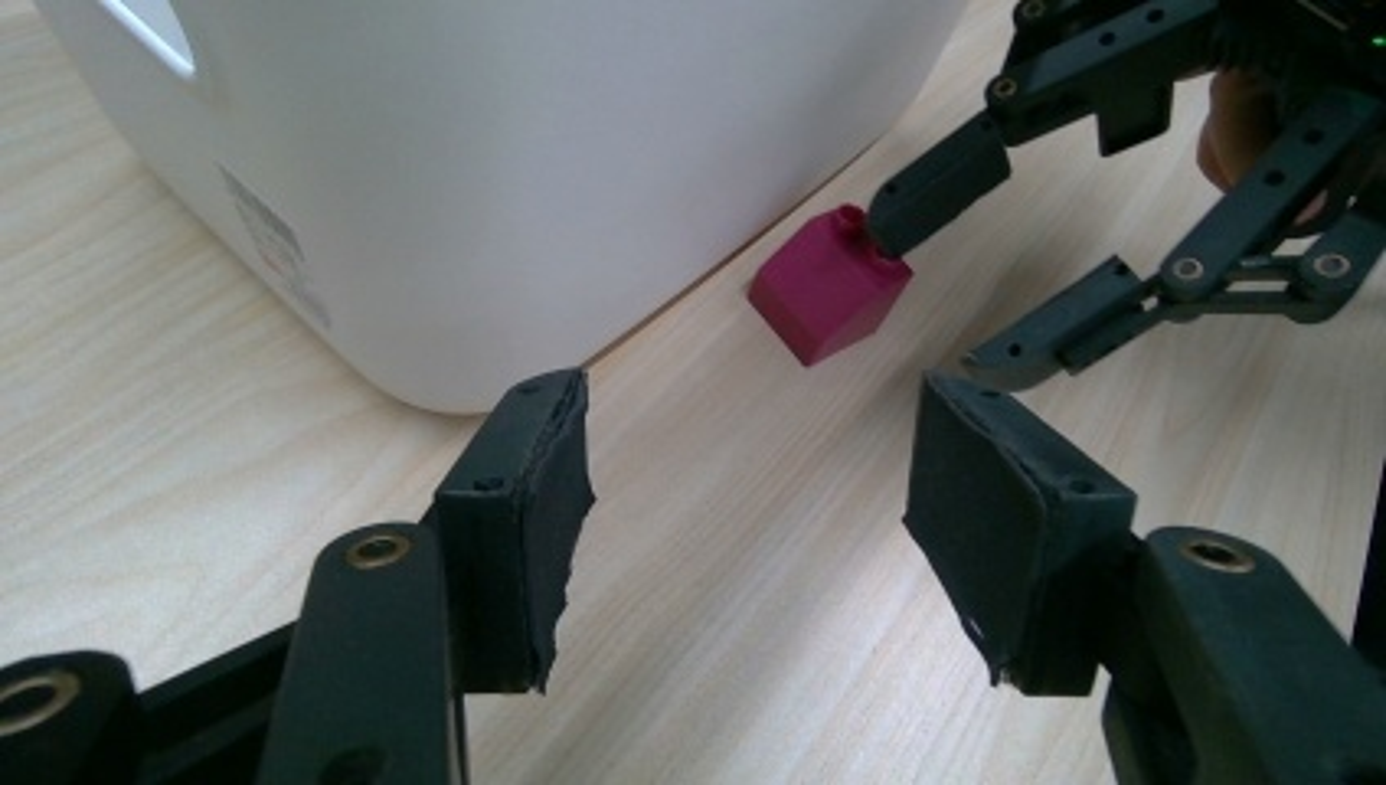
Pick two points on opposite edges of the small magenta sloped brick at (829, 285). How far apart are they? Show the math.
Physical size ≈ 3.8 cm
Edge pixels: (792, 240), (869, 332)
Size in pixels = √((869 - 792)² + (332 - 240)²) = 120 px
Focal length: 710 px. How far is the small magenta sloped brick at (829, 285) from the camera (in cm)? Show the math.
Depth = focal length · physical size / size in pixels = 710 · 3.8 / 120 = 22.5 cm
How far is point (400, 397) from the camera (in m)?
0.172
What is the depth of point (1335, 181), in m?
0.149
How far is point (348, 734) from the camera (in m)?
0.049
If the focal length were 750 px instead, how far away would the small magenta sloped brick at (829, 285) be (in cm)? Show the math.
Depth = focal length · physical size / size in pixels = 750 · 3.8 / 120 = 23.8 cm
